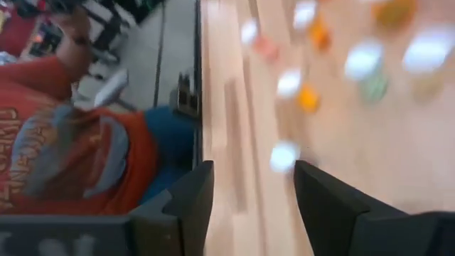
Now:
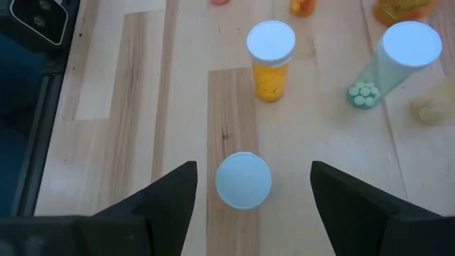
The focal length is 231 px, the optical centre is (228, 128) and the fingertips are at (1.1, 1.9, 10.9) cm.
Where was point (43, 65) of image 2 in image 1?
[192, 125]
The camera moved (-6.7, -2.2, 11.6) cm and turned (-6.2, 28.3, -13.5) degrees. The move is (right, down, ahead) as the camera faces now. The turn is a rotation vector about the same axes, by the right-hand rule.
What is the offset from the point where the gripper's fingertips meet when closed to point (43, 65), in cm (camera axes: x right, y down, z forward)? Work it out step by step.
In image 1: (192, 125)
Lens distortion: small, but there's too little parallax to triangulate reliably
Depth ≈ 21.7 cm
Right of the camera ≈ -17.7 cm
Down from the camera ≈ -6.1 cm
Offset = (right, down, depth) − fingertips = (-17.7, -6.1, 21.7) − (1.1, 1.9, 10.9) = (-18.8, -8.0, 10.8) cm
Between the fingers? no
